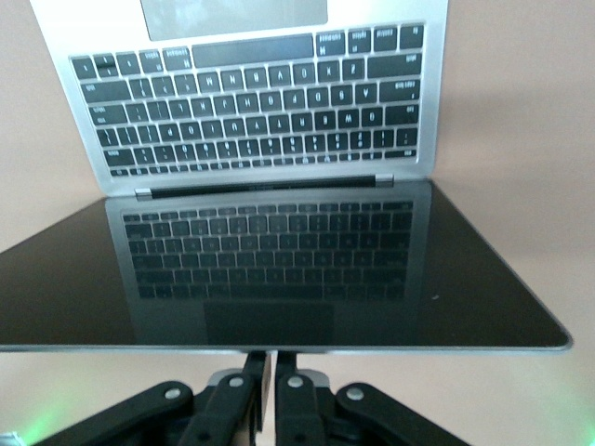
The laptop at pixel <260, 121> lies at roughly 297 millimeters from the camera.
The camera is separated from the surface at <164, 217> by 282 millimeters.
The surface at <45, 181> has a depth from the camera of 340 millimeters.
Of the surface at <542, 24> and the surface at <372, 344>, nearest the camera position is the surface at <372, 344>.
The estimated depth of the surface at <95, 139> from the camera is 314 millimeters.
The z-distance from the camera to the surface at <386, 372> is 434 millimeters.
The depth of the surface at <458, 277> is 173 millimeters.
